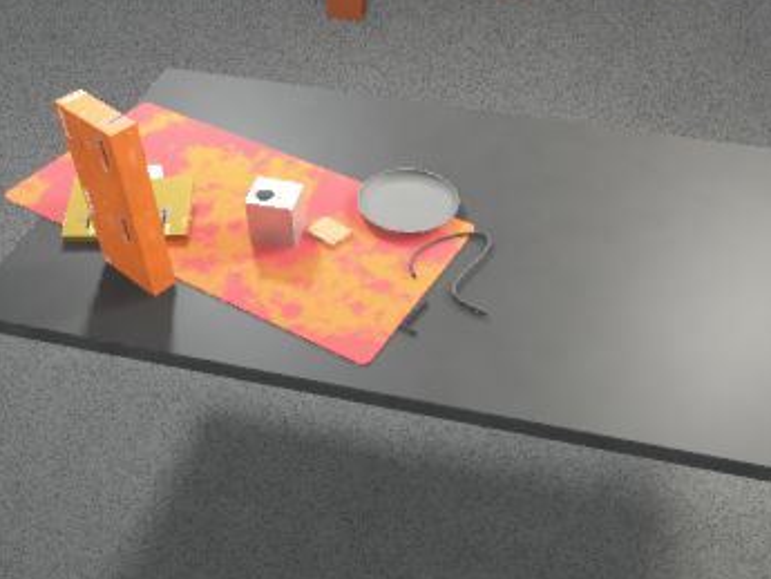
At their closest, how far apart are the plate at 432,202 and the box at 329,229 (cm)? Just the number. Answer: 2.9
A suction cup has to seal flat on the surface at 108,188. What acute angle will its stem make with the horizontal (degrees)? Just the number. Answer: 0
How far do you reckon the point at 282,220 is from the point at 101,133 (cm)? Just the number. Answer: 27.9
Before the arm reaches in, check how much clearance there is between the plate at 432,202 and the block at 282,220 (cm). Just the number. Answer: 7.8
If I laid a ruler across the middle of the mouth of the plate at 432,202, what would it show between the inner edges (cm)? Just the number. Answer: 14.7
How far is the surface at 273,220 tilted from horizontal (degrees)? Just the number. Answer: 90
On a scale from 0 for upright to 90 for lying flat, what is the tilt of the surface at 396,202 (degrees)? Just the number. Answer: 90
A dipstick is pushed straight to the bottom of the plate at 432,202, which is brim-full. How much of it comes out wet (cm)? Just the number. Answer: 1.2
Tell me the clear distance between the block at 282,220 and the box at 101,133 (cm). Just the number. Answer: 12.3
